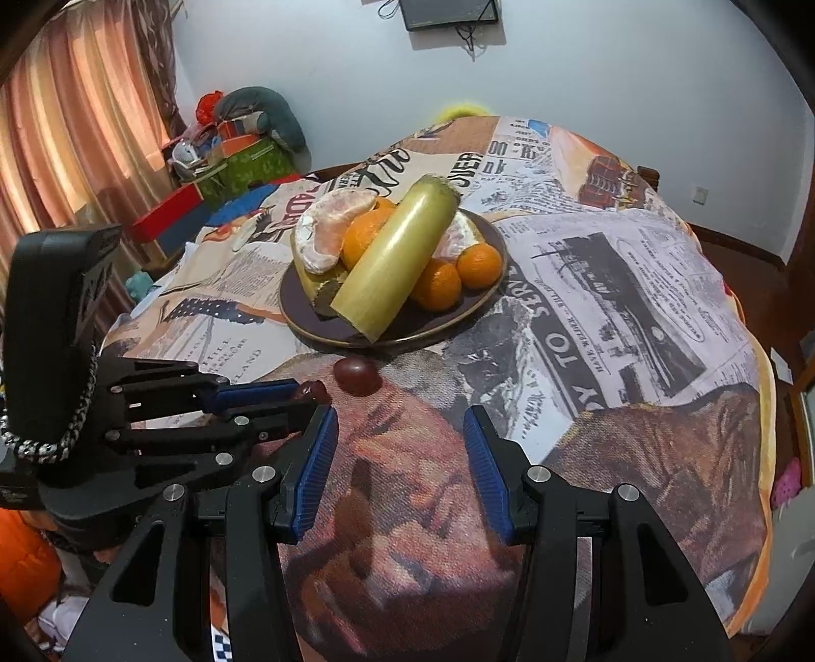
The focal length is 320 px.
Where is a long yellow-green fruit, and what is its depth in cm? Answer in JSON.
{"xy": [377, 285], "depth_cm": 17.3}
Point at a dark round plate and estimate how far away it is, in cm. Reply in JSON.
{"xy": [414, 323], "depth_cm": 20.9}
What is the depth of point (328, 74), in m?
1.13
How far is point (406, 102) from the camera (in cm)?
118.2
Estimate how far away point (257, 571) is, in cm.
4.4
